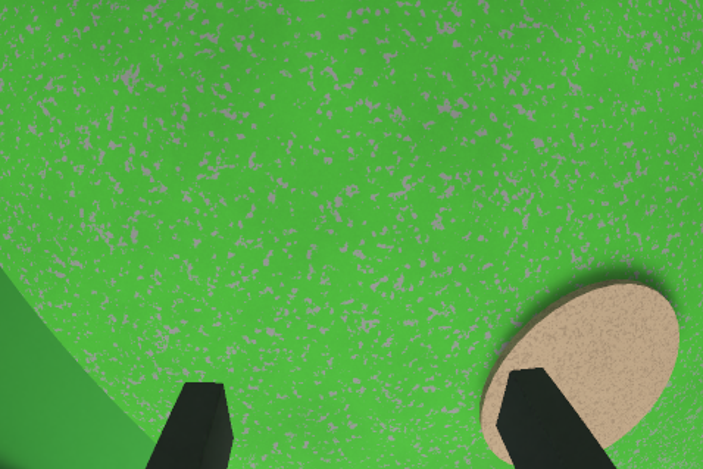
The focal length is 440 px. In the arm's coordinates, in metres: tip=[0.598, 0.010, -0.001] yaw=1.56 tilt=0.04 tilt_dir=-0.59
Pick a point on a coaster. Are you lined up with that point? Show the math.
Coaster: at (593, 357)
Going straight down, the gripper lands at: (356, 302)
Gap right in the image ≈ 0.093 m
Gap up in the image ≈ -0.026 m
Image right, in the arm's axes = (cos(yaw), sin(yaw)) = (cos(1.56), sin(1.56)) = (0.011, 1.000)
Image up, in the arm's axes = (-sin(yaw), cos(yaw)) = (-1.000, 0.011)
Move = gap right · image right + gap up · image up = 0.093 · (0.011, 1.000) + (-0.026) · (-1.000, 0.011) = (0.027, 0.093) m
New position = tip + move = (0.598, 0.010) + (0.027, 0.093) = (0.625, 0.103) m
Distance to move = √(0.027² + 0.093²) = 0.097 m
Lined up (within 0.02 m)? 0.097 ≥ 0.02, so no
